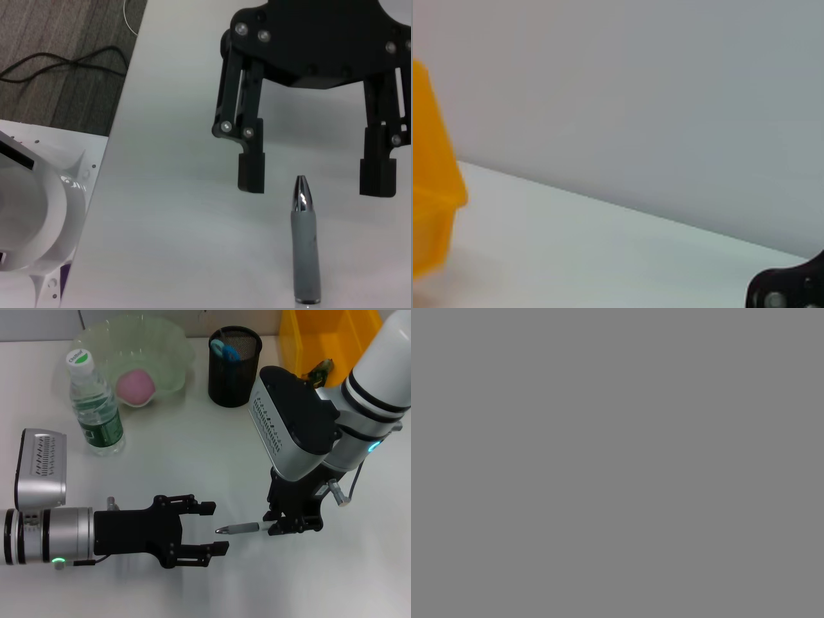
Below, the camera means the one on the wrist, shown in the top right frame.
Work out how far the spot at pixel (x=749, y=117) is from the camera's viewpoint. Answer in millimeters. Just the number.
758
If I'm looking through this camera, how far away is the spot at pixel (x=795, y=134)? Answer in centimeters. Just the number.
75
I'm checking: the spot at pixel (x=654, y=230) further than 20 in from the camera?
yes
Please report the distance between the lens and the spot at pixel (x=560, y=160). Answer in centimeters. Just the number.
80
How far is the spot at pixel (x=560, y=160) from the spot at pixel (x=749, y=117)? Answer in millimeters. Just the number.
164
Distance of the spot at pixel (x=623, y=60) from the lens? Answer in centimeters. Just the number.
77
